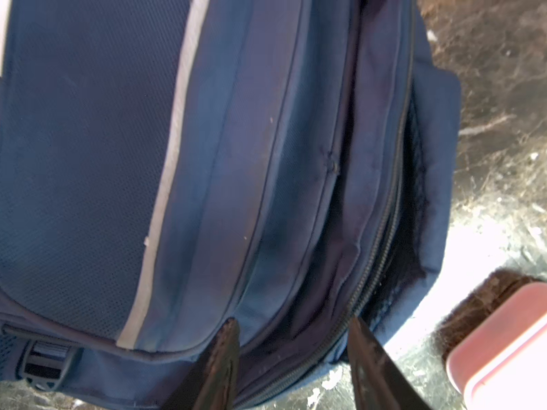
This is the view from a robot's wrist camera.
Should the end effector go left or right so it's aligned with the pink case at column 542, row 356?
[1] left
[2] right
[2] right

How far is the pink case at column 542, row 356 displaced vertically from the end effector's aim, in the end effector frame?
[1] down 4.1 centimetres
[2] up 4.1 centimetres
[1] down 4.1 centimetres

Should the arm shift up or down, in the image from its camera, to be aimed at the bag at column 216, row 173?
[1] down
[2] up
[2] up

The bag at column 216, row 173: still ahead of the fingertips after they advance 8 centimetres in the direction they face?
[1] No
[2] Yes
[1] No

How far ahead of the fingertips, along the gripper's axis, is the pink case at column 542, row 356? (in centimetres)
1.3 centimetres.

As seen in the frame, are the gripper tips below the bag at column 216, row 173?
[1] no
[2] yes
[2] yes

